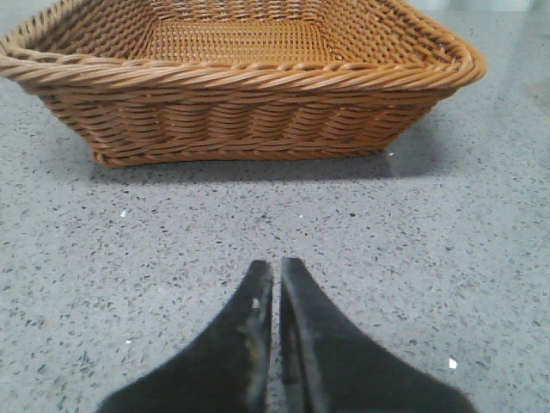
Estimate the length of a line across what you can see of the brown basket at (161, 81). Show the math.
True span ~ 20.1 cm
Edges: (19, 83), (470, 83)
Span in the image = 470 - 19 = 451 px
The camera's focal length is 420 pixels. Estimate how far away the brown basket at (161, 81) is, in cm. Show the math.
Distance from the camera = focal length * true span / span in the image = 420 * 20.1 / 451 = 18.7 cm
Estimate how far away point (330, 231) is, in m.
0.200
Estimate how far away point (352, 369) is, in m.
0.062
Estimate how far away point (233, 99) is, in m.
0.193
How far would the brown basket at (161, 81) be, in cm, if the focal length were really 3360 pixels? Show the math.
Distance from the camera = focal length * true span / span in the image = 3360 * 20.1 / 451 = 149.7 cm
